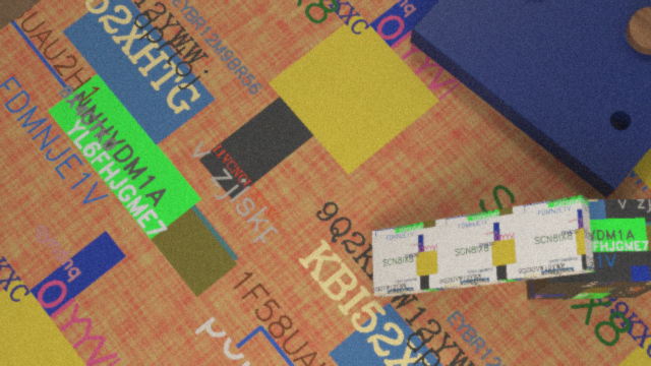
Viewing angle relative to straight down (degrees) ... 15
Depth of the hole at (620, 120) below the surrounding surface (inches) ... 0.7
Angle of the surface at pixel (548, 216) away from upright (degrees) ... 53
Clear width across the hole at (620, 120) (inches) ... 0.5
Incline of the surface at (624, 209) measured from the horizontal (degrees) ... 0
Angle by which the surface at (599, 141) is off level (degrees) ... 0
